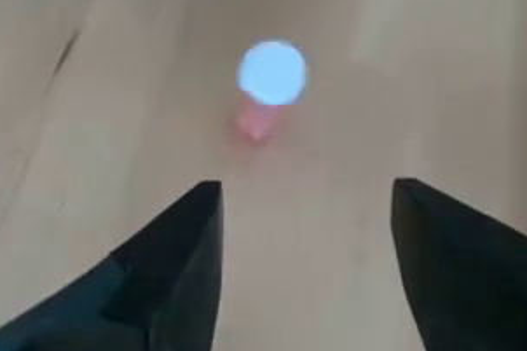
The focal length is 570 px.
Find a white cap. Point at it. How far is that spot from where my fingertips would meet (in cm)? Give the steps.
Where the fingertips would meet: at (316, 206), depth ≈ 10.9 cm
White cap: at (273, 67), depth ≈ 23.1 cm
Forward = object depth - fingertip depth = 23.1 - 10.9 = 12.2 cm
Right of the fingertips ≈ -0.6 cm
Down from the fingertips ≈ -3.6 cm
Straight-line distance = sqrt(forward^2 + right^2 + down^2) = sqrt(12.2^2 + (-0.6)^2 + (-3.6)^2) = 12.7 cm
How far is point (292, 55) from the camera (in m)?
0.23
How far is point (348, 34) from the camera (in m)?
0.32
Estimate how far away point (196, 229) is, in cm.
8.0
